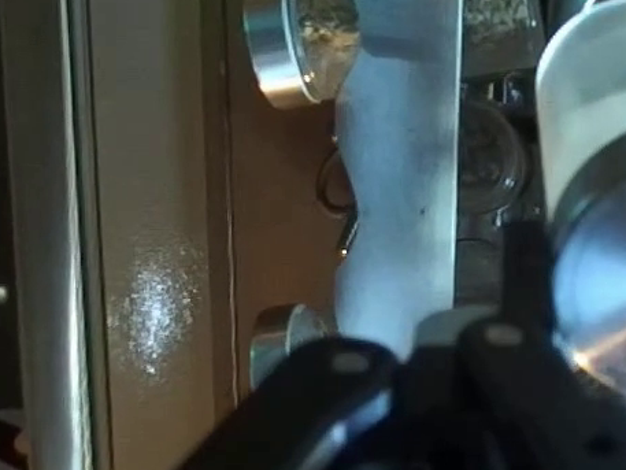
What's the spatial distance between the rack @ (402,87) and pixel (67,352)? [inches] Round it. Leave out the unit. -> 30
How far into the scene is the rack @ (402,87), counting from the camera? [inches] Round it. Leave out the unit. -> 12
what is the distance from camera to pixel (176,163) minus the distance to pixel (469,25)
[inches] Round it. Leave out the unit. -> 24
What's the distance to pixel (67,352) from the camera position? [inches] Round it. Leave out the unit. -> 39
So how far away from us is pixel (107,418) in this picture? [inches] Round it. Leave out the unit. -> 39
Estimate the camera's range to pixel (143,108). [inches] Round it. Leave out the unit. -> 36
What is the distance between the camera and pixel (202,430)? [inches] Round it. Leave out the unit. -> 38
Using depth, how far is pixel (202,430) from pixel (469,25)? [inches] Round it. Leave out the unit. -> 28
